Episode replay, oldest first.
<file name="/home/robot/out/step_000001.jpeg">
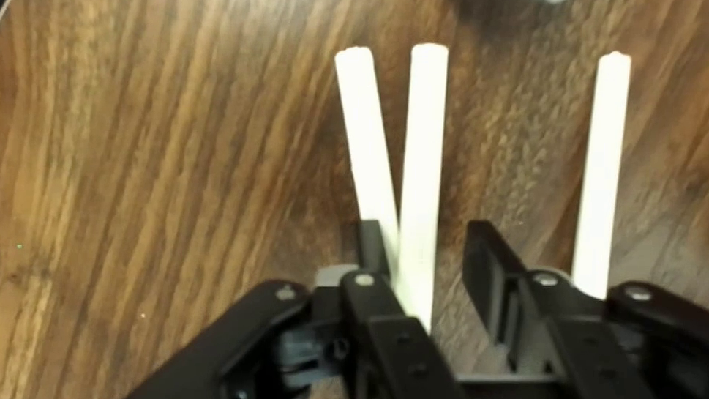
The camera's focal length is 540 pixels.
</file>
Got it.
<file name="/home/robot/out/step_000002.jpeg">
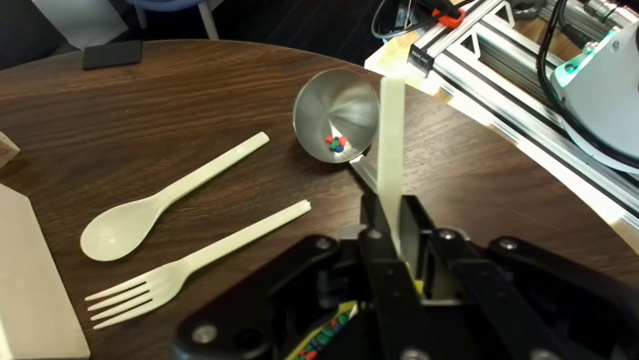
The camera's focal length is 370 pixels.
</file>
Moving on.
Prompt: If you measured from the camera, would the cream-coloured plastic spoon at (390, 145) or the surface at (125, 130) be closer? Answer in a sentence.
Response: Looking at the cream-coloured plastic spoon at (390, 145) and the surface at (125, 130), the camera sits closer to the cream-coloured plastic spoon at (390, 145).

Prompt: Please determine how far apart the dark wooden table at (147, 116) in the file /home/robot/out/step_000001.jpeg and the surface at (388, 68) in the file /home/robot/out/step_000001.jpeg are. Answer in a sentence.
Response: The 3D distance between the dark wooden table at (147, 116) in the file /home/robot/out/step_000001.jpeg and the surface at (388, 68) in the file /home/robot/out/step_000001.jpeg comes to 7.5 cm.

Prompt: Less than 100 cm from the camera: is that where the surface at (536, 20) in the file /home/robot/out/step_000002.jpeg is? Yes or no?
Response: Yes.

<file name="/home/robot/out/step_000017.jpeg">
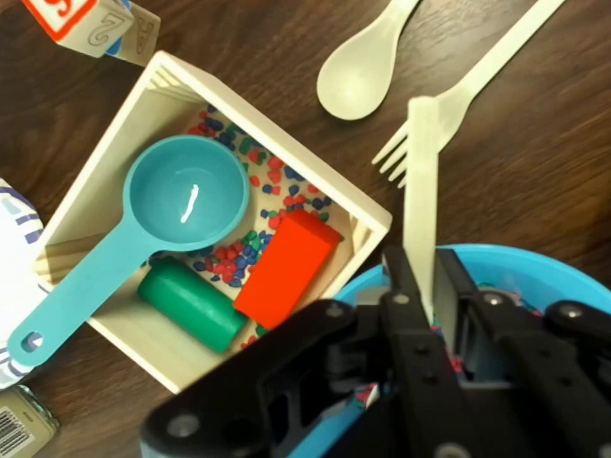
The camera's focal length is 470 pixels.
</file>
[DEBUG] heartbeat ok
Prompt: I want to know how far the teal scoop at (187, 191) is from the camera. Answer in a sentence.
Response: The teal scoop at (187, 191) has a depth from the camera of 25.5 cm.

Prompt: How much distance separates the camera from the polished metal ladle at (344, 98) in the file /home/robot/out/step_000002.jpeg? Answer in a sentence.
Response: Along the camera's viewing axis, the polished metal ladle at (344, 98) in the file /home/robot/out/step_000002.jpeg is 26.2 cm out.

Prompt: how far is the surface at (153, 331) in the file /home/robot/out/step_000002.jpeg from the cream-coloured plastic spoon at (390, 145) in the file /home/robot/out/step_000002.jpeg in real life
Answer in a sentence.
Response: Going straight from the cream-coloured plastic spoon at (390, 145) in the file /home/robot/out/step_000002.jpeg to the surface at (153, 331) in the file /home/robot/out/step_000002.jpeg covers 18.8 cm.

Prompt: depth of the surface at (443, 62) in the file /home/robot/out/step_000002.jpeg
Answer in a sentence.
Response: Seen from the camera, the surface at (443, 62) in the file /home/robot/out/step_000002.jpeg lies at a depth of 46.5 cm.

